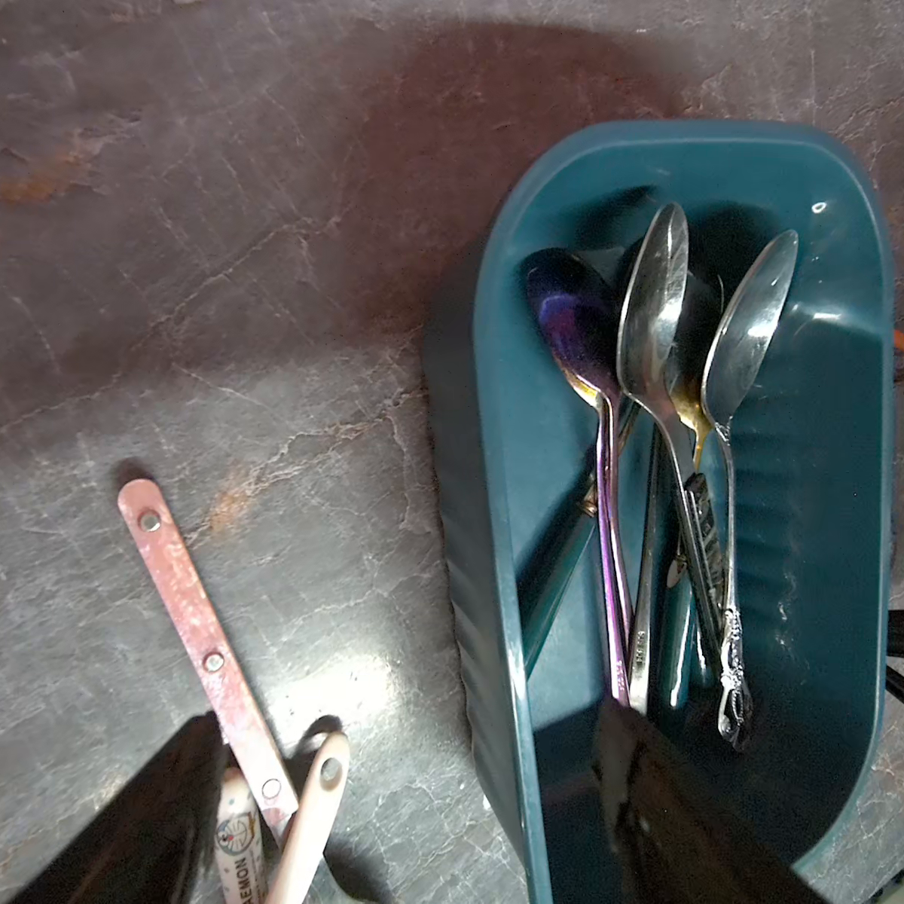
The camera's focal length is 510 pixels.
The distance from the fingertips to the silver spoon at x=652, y=312 is 14.6cm.
In this image, the dark teal storage box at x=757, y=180 sits on the gripper's right.
The approach-axis offset between the TCP and the dark teal storage box is 12.3cm.
